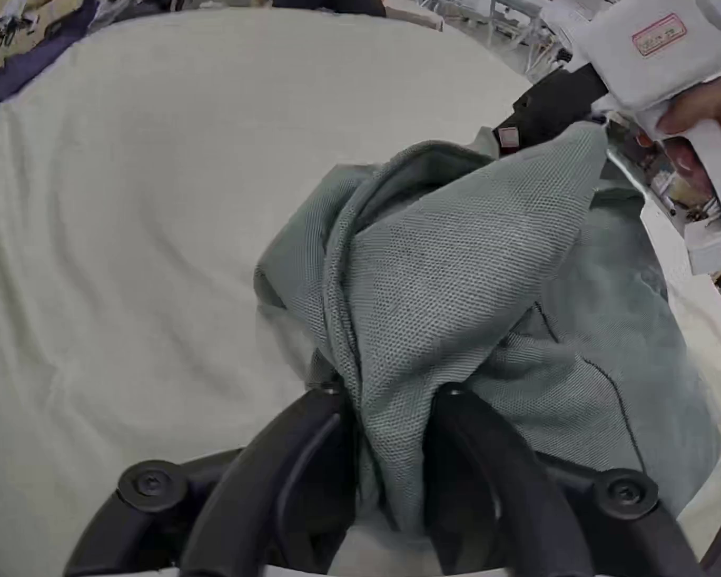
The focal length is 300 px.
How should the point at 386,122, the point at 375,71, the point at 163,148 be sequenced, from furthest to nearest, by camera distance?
the point at 375,71 > the point at 386,122 > the point at 163,148

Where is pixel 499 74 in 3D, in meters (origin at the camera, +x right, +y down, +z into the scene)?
(0.305, -0.474, 0.502)

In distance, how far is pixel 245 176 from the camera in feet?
0.627

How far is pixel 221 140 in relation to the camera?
8.20 inches

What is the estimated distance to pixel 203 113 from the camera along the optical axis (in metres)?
0.225

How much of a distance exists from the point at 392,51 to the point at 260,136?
1.309 feet

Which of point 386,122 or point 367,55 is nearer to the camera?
point 386,122

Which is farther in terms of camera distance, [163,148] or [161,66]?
[161,66]

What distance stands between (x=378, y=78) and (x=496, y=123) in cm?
17.0

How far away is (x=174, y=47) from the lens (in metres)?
0.338

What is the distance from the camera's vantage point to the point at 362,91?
0.295m

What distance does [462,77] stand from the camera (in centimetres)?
41.7

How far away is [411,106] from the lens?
0.960ft

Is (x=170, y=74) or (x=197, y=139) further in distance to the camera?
(x=170, y=74)

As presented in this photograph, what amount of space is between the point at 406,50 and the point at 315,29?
8.07 inches

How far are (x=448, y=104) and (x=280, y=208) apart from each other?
27.7cm

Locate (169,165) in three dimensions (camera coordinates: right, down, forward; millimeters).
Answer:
(-147, -86, 185)

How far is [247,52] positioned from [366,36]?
0.981ft

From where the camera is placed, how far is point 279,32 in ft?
1.377

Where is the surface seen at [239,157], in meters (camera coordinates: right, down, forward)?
(-0.094, -0.095, 0.200)

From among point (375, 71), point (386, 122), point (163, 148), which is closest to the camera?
point (163, 148)

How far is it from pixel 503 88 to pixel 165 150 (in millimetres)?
565

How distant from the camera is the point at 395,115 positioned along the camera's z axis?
0.889 ft
